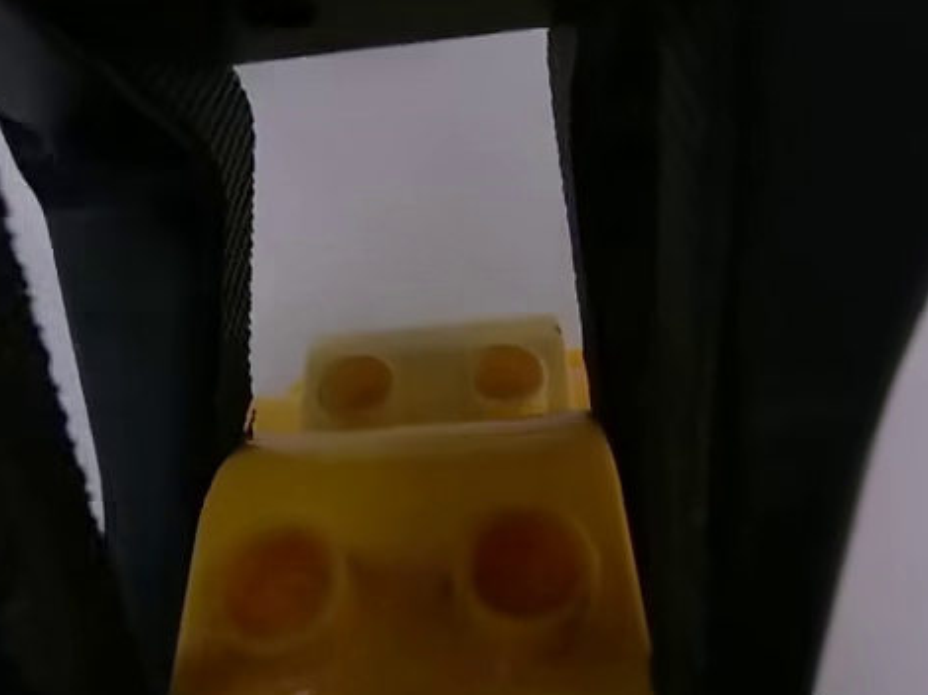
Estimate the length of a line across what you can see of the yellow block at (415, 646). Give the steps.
Physical size ≈ 3.5 cm
Edges: (180, 646), (646, 646)
Apparent size = 646 − 180 = 466 px
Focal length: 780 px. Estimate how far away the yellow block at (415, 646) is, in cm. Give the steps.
Depth = focal length × physical size / apparent size = 780 × 3.5 / 466 = 5.9 cm
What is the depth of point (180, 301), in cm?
7.3
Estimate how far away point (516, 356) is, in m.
0.086
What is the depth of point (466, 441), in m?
0.066
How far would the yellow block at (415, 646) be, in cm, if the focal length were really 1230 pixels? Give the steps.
Depth = focal length × physical size / apparent size = 1230 × 3.5 / 466 = 9.2 cm
